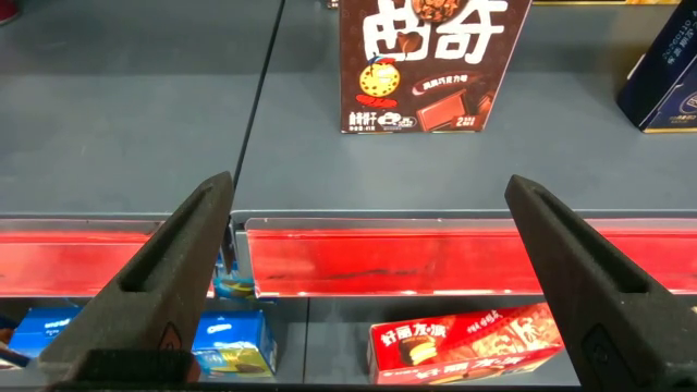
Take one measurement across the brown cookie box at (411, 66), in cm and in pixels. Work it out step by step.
Physical span ~ 8.7 cm
Edge pixels: (340, 66), (506, 66)
Span in the image = 506 - 340 = 166 px
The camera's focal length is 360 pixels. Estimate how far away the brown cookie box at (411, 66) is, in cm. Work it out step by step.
Distance from the camera = focal length * physical span / span in the image = 360 * 8.7 / 166 = 18.9 cm
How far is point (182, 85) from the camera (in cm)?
25.5
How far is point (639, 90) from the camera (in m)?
0.217
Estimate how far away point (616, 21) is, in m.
0.309
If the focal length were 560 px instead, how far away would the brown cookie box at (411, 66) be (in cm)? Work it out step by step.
Distance from the camera = focal length * physical span / span in the image = 560 * 8.7 / 166 = 29.3 cm
